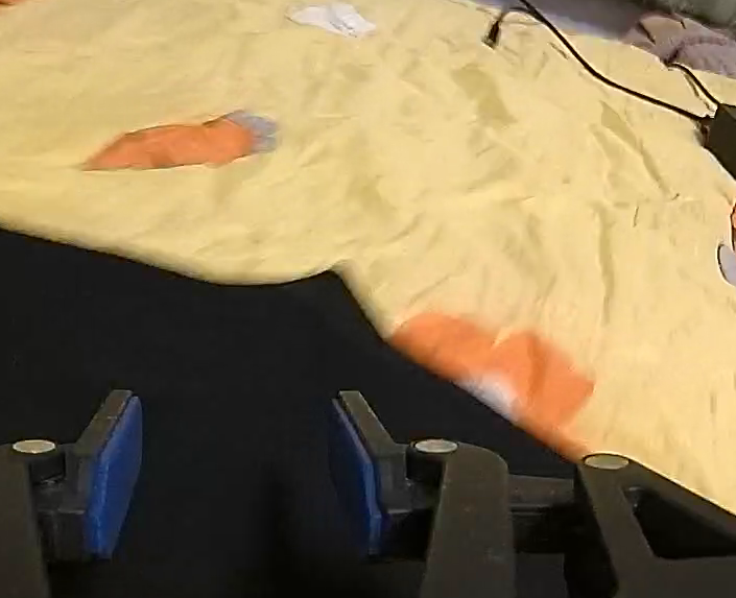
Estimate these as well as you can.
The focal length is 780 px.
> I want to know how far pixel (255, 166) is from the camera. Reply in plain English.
Seen from the camera, pixel (255, 166) lies at a depth of 369 millimetres.
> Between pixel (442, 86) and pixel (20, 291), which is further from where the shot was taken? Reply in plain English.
Of the two, pixel (20, 291) and pixel (442, 86), the farther is pixel (442, 86).
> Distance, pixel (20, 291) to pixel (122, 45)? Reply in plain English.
Straight-line distance, pixel (20, 291) to pixel (122, 45): 265 millimetres.
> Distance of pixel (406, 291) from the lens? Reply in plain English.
Measured from the camera, pixel (406, 291) is 312 millimetres away.
